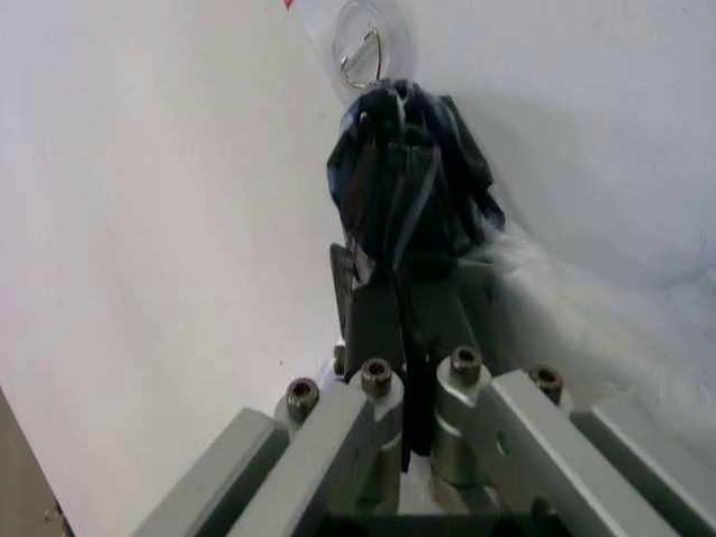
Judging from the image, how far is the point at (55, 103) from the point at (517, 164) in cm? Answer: 35.1cm
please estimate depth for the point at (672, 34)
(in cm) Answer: 11.4cm
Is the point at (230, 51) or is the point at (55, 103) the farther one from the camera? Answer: the point at (55, 103)
